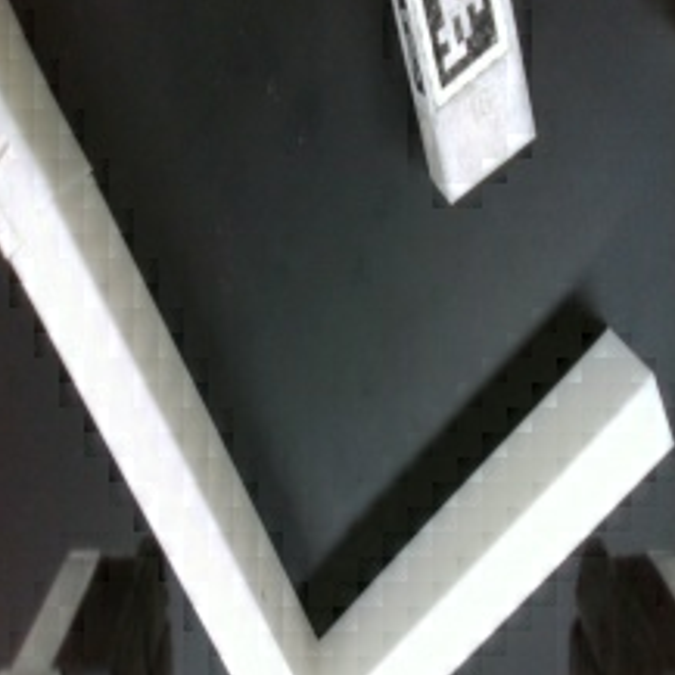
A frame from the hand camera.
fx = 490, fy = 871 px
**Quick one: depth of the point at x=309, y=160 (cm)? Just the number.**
18.9

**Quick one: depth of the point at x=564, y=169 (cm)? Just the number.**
19.4

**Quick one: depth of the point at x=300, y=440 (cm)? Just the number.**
20.9

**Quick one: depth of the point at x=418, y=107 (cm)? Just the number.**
18.0

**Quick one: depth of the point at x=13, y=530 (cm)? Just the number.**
21.3

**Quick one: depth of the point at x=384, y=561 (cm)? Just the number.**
22.1

